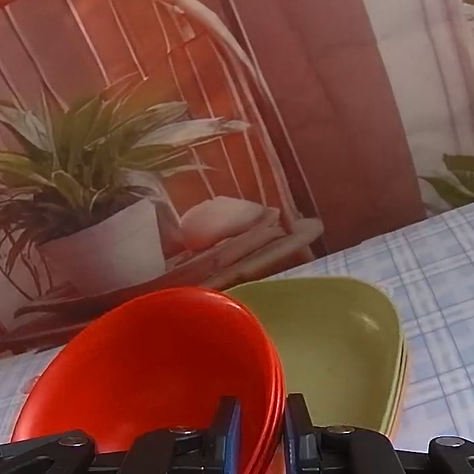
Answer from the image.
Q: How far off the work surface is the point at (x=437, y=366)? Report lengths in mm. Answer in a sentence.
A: Relative to the work surface, the height of the point at (x=437, y=366) is 0 mm.
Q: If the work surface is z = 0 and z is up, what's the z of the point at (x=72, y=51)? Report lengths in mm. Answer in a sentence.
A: The point at (x=72, y=51) is 233 mm above the work surface.
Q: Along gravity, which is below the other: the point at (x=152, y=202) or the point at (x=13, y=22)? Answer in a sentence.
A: Of the point at (x=152, y=202) and the point at (x=13, y=22), the point at (x=152, y=202) is lower.
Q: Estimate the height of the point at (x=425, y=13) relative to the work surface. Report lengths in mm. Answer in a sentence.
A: The point at (x=425, y=13) is 140 mm above the work surface.
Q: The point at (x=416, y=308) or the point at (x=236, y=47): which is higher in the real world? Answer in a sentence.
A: The one that's higher is the point at (x=236, y=47).
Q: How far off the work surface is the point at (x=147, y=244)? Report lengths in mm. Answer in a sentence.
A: Relative to the work surface, the height of the point at (x=147, y=244) is 18 mm.
